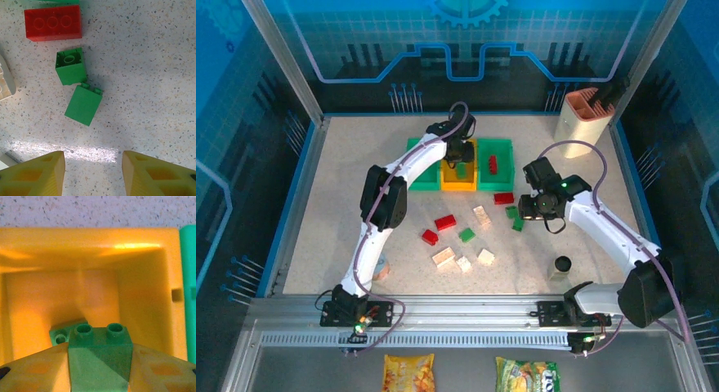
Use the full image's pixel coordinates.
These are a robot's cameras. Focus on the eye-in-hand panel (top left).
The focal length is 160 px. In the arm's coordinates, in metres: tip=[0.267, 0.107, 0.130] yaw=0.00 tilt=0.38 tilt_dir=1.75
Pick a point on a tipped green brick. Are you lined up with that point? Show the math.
Tipped green brick: pixel (83, 105)
Going straight down, the gripper lands at: (98, 118)
Offset right in the picture: about -0.017 m
Offset up in the picture: about 0.021 m
Picture right, in the arm's axes = (cos(yaw), sin(yaw)) = (cos(0.00), sin(0.00)) = (1.000, 0.000)
Picture up, in the arm's axes = (-sin(yaw), cos(yaw)) = (0.000, 1.000)
Move = offset right * picture right + offset up * picture up = -0.017 * (1.000, 0.000) + 0.021 * (0.000, 1.000) = (-0.017, 0.021) m
Target = tip + move = (0.267, 0.107) + (-0.017, 0.021) = (0.250, 0.128) m
Length of the move = sqrt((-0.017)^2 + 0.021^2) = 0.027 m
Lined up (within 0.02 m)? 0.027 >= 0.02, so no
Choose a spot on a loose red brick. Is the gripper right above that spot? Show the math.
Loose red brick: pixel (53, 22)
Going straight down, the gripper lands at: (98, 118)
Offset right in the picture: about -0.051 m
Offset up in the picture: about 0.115 m
Picture right, in the arm's axes = (cos(yaw), sin(yaw)) = (cos(0.00), sin(0.00)) = (1.000, 0.000)
Picture up, in the arm's axes = (-sin(yaw), cos(yaw)) = (0.000, 1.000)
Move = offset right * picture right + offset up * picture up = -0.051 * (1.000, 0.000) + 0.115 * (0.000, 1.000) = (-0.051, 0.115) m
Target = tip + move = (0.267, 0.107) + (-0.051, 0.115) = (0.216, 0.222) m
Length of the move = sqrt((-0.051)^2 + 0.115^2) = 0.126 m
Lined up (within 0.02 m)? 0.126 >= 0.02, so no
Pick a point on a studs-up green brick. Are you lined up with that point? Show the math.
Studs-up green brick: pixel (69, 65)
Going straight down, the gripper lands at: (98, 118)
Offset right in the picture: about -0.031 m
Offset up in the picture: about 0.065 m
Picture right, in the arm's axes = (cos(yaw), sin(yaw)) = (cos(0.00), sin(0.00)) = (1.000, 0.000)
Picture up, in the arm's axes = (-sin(yaw), cos(yaw)) = (0.000, 1.000)
Move = offset right * picture right + offset up * picture up = -0.031 * (1.000, 0.000) + 0.065 * (0.000, 1.000) = (-0.031, 0.065) m
Target = tip + move = (0.267, 0.107) + (-0.031, 0.065) = (0.236, 0.172) m
Length of the move = sqrt((-0.031)^2 + 0.065^2) = 0.072 m
Lined up (within 0.02 m)? 0.072 >= 0.02, so no
